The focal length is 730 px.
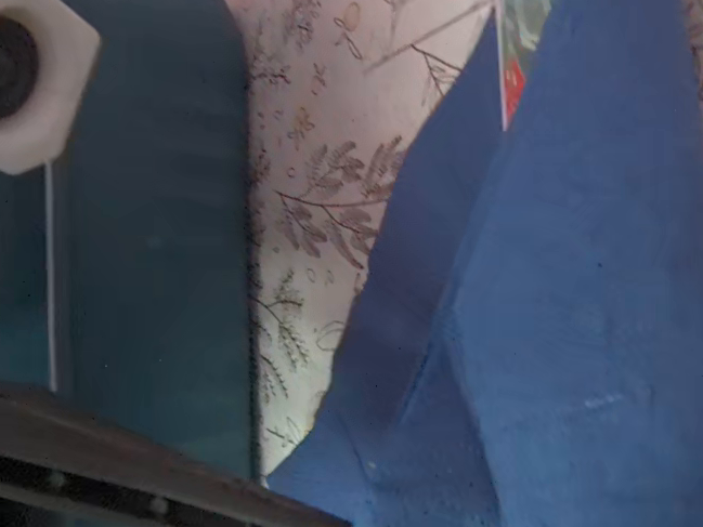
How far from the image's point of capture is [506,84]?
0.533 ft

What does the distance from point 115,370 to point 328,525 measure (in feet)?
0.475

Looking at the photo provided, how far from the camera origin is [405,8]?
213 mm

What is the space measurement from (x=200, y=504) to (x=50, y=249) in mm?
143

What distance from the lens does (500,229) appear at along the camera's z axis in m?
0.126

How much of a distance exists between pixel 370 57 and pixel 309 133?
4.1 centimetres

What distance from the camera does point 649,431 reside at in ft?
0.357

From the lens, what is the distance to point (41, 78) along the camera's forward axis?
0.540ft

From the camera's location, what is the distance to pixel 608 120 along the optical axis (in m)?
0.115

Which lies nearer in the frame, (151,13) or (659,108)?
(659,108)

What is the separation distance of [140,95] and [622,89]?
0.635ft

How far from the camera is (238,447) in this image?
28.1 centimetres

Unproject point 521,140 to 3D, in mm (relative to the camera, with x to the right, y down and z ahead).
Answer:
(29, -20, 124)

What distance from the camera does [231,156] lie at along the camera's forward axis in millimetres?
294

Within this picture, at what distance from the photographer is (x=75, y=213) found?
0.256m

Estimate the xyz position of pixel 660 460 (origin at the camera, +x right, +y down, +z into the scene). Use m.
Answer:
(0.049, 0.030, 0.107)

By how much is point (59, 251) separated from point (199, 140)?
0.061 m

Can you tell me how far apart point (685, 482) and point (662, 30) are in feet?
0.232

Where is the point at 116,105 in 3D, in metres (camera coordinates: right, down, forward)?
(-0.069, -0.045, 0.269)
